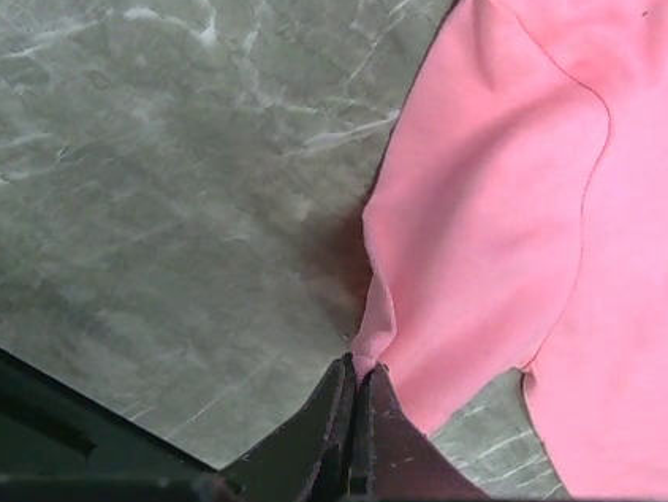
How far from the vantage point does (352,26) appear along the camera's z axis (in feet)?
0.651

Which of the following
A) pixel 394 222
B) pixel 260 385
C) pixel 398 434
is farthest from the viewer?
pixel 260 385

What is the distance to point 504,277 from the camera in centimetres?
23.8

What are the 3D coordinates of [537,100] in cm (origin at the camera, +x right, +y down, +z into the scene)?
(7.3, -5.3, 22.0)

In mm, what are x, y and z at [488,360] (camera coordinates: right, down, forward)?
(65, 46, 253)

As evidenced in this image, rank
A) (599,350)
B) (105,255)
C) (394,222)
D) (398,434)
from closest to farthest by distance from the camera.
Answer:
(398,434) < (105,255) < (394,222) < (599,350)

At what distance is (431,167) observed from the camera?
22.3 cm

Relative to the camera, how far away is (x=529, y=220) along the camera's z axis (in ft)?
0.764

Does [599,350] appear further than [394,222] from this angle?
Yes

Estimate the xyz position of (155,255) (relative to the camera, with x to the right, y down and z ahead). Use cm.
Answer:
(-5.9, 0.2, 21.2)

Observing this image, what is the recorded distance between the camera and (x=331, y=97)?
0.678 ft

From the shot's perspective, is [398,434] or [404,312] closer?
[398,434]

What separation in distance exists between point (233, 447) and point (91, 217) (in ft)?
0.384

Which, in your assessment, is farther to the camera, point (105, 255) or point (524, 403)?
point (524, 403)

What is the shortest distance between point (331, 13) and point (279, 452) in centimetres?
14.6

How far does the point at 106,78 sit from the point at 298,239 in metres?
0.080

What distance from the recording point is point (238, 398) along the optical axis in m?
0.251

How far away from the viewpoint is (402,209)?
22.8cm

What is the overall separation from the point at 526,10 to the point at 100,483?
21.2cm

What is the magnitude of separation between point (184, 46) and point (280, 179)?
0.051 m

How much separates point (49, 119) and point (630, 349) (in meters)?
0.288

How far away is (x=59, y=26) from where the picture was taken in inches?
6.87

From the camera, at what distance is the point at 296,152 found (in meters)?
0.211
